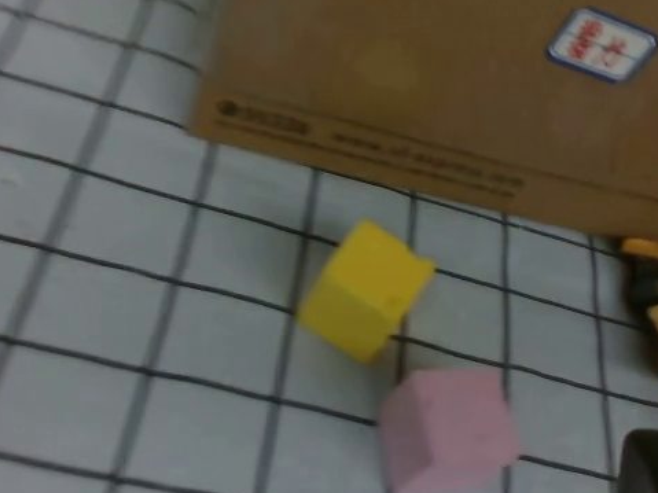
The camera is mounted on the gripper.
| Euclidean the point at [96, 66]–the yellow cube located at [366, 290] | 17.2 centimetres. |
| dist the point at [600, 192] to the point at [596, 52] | 9.0 centimetres. |
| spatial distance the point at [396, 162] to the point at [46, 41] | 16.8 centimetres. |
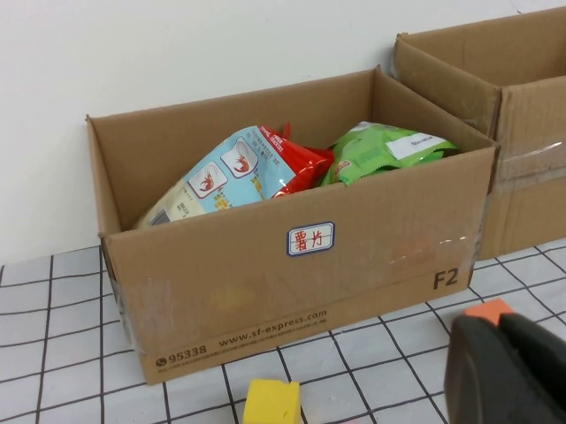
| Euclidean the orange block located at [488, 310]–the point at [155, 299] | 26.9 centimetres. |
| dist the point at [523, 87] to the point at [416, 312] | 21.4 centimetres. |
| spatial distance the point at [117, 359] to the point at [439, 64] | 39.3 centimetres. |
